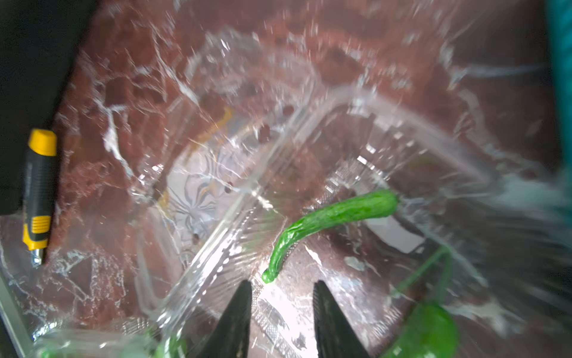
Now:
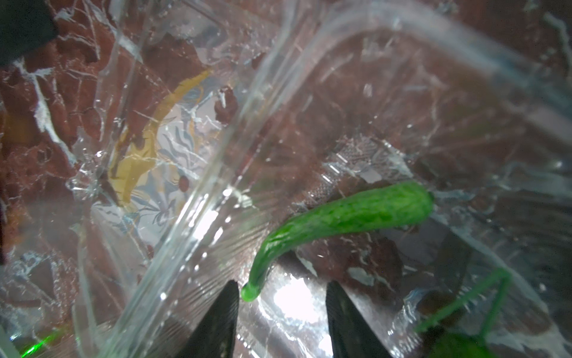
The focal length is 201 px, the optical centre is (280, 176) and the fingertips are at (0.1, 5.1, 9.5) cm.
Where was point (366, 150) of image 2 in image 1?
[356, 170]
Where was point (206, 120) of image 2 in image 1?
[242, 147]
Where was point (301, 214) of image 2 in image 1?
[310, 213]
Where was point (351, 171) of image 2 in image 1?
[346, 184]
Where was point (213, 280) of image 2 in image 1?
[237, 271]
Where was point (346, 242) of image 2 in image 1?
[343, 237]
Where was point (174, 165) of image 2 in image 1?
[214, 178]
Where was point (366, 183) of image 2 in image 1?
[356, 193]
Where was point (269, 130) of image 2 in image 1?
[289, 156]
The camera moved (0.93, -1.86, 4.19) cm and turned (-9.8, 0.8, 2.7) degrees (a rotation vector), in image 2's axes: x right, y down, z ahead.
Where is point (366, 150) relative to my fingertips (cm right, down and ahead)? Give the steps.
Match in image 1: (356, 170)
Lens distortion: small, but non-square pixels can throw off triangulation
Depth by eye ~ 9.6 cm
Right of the camera = (x - centre x) * depth / focal length = (366 - 280) * 9.6 / 201 = 4.1 cm
Down from the camera = (y - centre y) * depth / focal length = (150 - 176) * 9.6 / 201 = -1.2 cm
Offset = (right, down, depth) - fingertips = (4.1, -1.2, 9.6) - (0.1, 5.1, 9.5) = (4.0, -6.3, 0.1) cm
Between the fingers? no
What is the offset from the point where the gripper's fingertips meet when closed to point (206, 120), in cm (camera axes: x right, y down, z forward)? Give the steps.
Match in image 1: (242, 147)
Lens distortion: small
With the camera's turn undone = (242, 147) rotated by (9.8, -0.8, -2.7) degrees = (235, 113)
Disparity in x = 235 - 206 = 29 px
Pixels from centre = 235 - 280 = -45 px
Depth = (focal length * move right - pixels from centre * move ahead) / disparity = (201 * 0.93 - (-45) * 4.19) / 29 = (186.93 - (-188.55)) / 29 = 375.48 / 29 = 12.9 cm
Right of the camera ~ -4.8 cm
Down from the camera ~ -3.3 cm
Offset = (right, down, depth) - fingertips = (-4.8, -3.3, 12.9) - (0.1, 5.1, 9.5) = (-4.9, -8.4, 3.4) cm
Between the fingers? no
